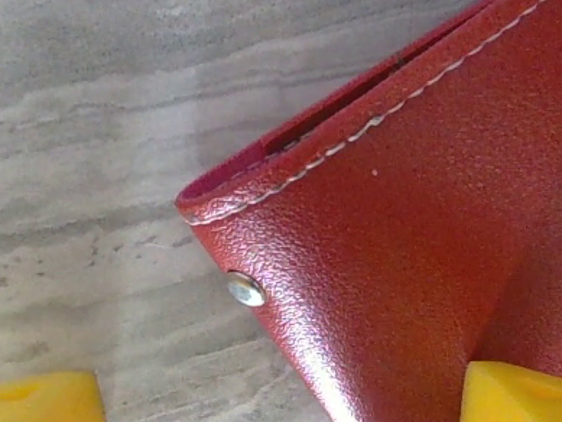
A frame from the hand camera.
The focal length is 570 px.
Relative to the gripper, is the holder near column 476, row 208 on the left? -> No
